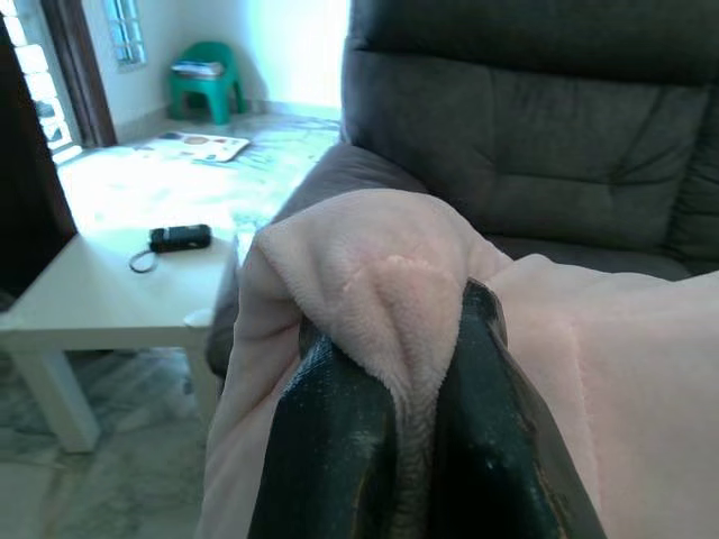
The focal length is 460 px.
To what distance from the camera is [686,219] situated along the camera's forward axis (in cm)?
88.2

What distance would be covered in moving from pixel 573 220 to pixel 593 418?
0.86m

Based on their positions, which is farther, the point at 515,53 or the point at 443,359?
the point at 515,53

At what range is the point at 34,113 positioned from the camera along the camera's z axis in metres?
0.84

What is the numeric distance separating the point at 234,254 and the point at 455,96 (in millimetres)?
540

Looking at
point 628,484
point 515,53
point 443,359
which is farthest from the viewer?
point 515,53

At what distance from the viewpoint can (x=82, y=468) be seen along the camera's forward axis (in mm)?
905

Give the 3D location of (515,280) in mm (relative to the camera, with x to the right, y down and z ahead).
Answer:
(38, 4, 116)

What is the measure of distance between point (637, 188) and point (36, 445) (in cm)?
132.0

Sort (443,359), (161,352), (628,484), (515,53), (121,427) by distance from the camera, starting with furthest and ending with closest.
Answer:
(161,352), (121,427), (515,53), (628,484), (443,359)

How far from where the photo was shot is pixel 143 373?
1122 millimetres

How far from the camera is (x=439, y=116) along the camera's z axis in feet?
2.76

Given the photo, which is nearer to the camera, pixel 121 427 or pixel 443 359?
pixel 443 359

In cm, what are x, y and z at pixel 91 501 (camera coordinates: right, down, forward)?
(-51.6, 44.7, 85.3)

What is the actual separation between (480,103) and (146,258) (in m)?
0.71

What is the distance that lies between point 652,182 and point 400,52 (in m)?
0.54

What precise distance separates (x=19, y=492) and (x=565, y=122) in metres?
1.25

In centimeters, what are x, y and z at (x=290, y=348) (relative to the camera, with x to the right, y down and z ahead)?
(-1.7, 2.0, 10.8)

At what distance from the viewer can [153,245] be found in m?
0.92

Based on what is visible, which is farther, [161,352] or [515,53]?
[161,352]

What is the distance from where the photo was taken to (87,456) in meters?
0.93

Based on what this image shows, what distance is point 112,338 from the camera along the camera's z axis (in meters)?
0.77

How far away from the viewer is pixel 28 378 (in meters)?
0.81
